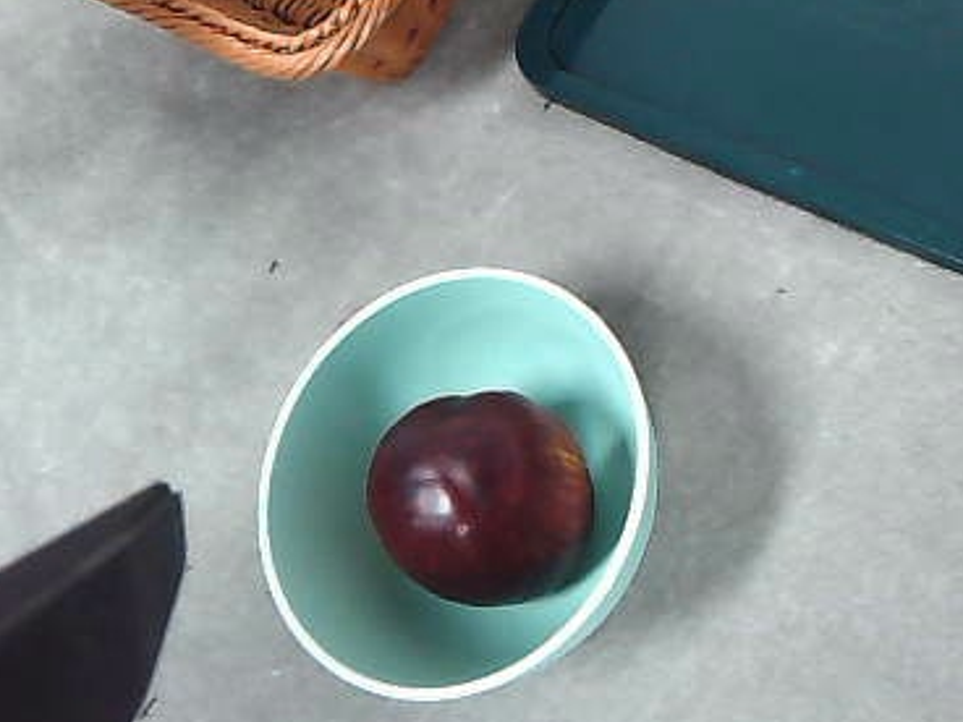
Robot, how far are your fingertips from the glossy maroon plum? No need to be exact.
About 8 inches.
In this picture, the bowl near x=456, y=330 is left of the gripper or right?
Left.
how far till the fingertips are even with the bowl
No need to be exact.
About 9 inches.
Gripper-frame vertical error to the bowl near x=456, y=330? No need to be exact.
Down: 3 inches.
